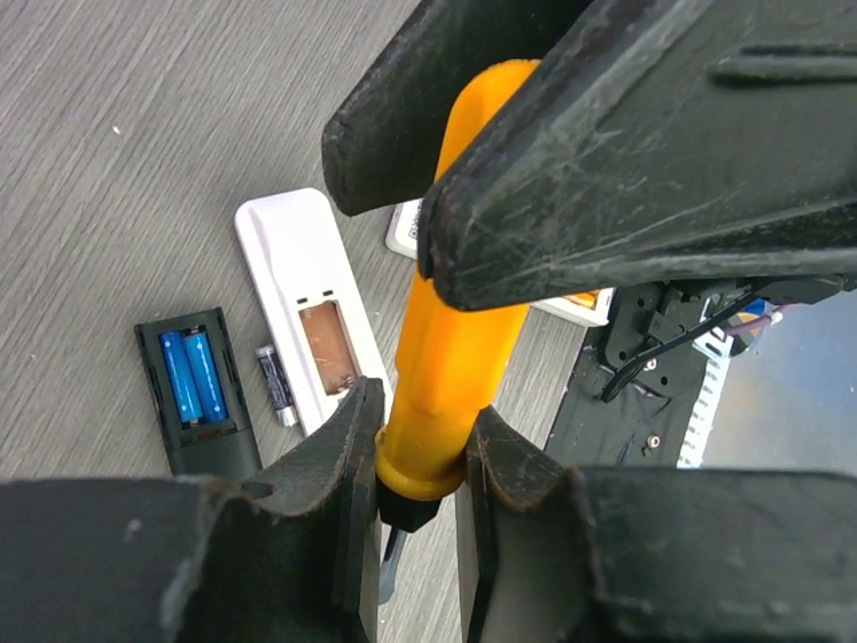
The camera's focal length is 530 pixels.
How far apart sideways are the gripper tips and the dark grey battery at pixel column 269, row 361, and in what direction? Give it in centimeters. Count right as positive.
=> -7.7
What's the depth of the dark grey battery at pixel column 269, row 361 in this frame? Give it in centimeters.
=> 26.6
